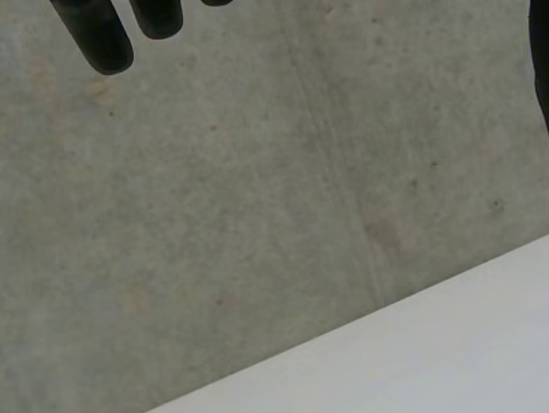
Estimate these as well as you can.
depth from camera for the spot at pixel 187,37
26.2in
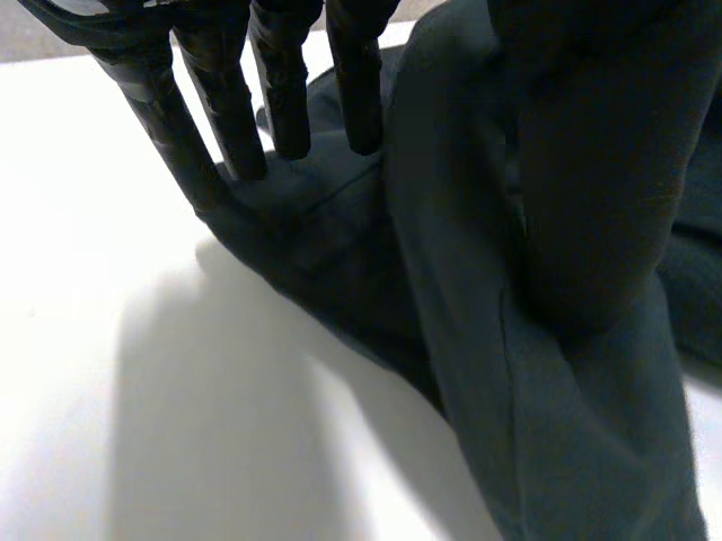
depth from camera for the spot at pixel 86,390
10.5in
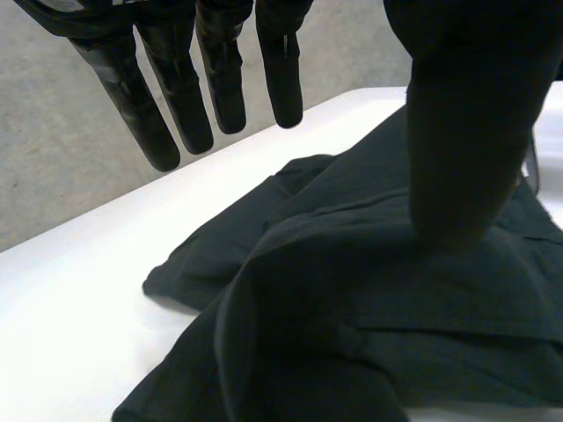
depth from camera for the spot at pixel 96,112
26.0in
